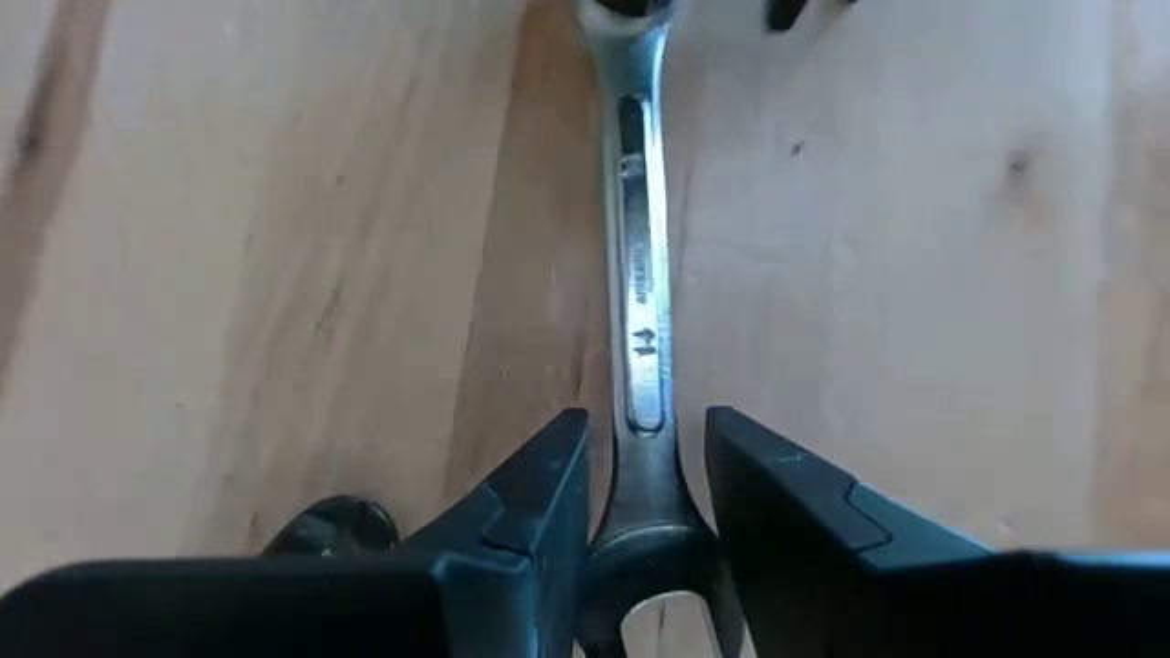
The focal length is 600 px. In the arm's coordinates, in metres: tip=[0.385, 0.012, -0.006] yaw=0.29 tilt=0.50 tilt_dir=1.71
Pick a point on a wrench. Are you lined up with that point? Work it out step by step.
Wrench: pixel (655, 556)
Where the gripper would land: (652, 431)
Gap right in the image: about 0.000 m
Gap up in the image: about -0.021 m
Image right, in the arm's axes = (cos(yaw), sin(yaw)) = (cos(0.29), sin(0.29)) = (0.958, 0.286)
Image up, in the arm's axes = (-sin(yaw), cos(yaw)) = (-0.286, 0.958)
Move = gap right * image right + gap up * image up = 0.000 * (0.958, 0.286) + (-0.021) * (-0.286, 0.958) = (0.006, -0.020) m
Target = tip + move = (0.385, 0.012) + (0.006, -0.020) = (0.391, -0.008) m
Length of the move = sqrt(0.006^2 + (-0.020)^2) = 0.021 m
Lined up (within 0.02 m)? 0.021 >= 0.02, so no
